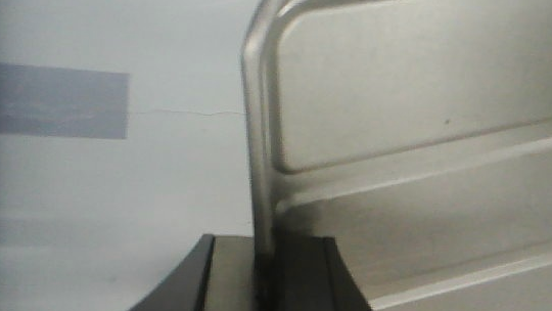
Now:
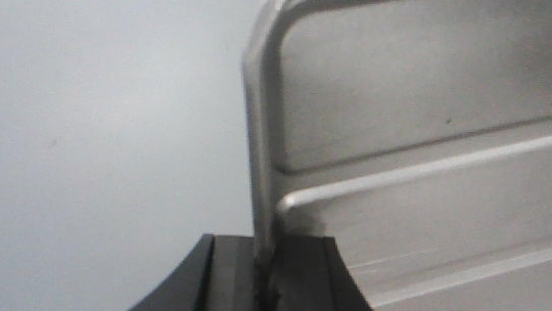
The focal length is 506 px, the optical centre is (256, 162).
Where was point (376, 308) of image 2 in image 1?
[376, 310]
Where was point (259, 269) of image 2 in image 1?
on the gripper
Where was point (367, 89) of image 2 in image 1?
[363, 85]
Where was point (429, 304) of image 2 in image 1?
[428, 303]
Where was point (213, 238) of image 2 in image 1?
on the gripper
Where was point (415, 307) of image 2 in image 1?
[414, 306]
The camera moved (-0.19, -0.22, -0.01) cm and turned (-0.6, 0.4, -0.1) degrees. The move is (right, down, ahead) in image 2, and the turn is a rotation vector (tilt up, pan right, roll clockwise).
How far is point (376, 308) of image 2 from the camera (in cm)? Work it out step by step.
Same point in image 1: (376, 310)
Lens distortion: small
With the camera's turn undone = (376, 310) rotated by (0.6, -0.4, 0.1) degrees = (372, 304)
Parallax in x = 372 - 376 = -4 px, too small to triangulate
Depth by eye ≈ 16.9 cm
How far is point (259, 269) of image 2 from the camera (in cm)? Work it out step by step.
Same point in image 1: it moves with the camera, so can't triangulate
Depth by eye ≈ 10.8 cm
